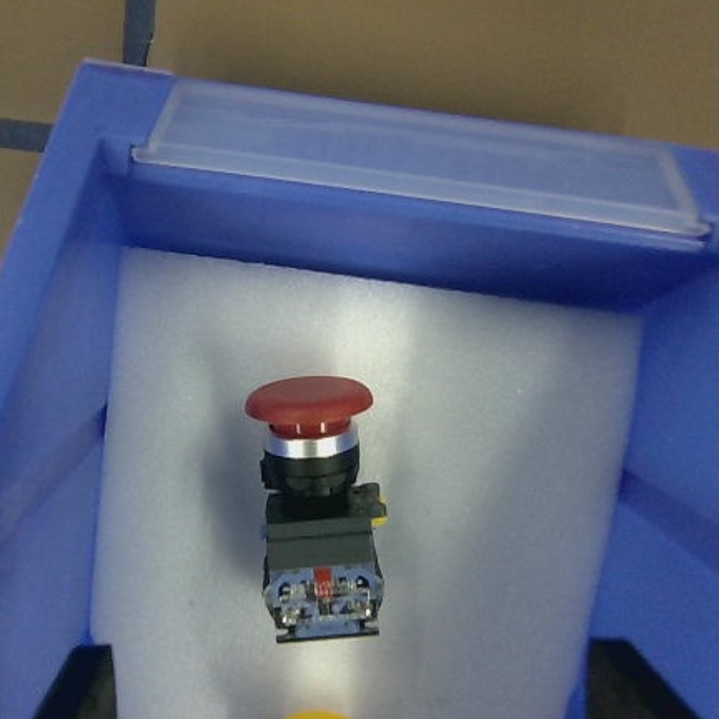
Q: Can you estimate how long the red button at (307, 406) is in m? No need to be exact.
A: 0.04 m
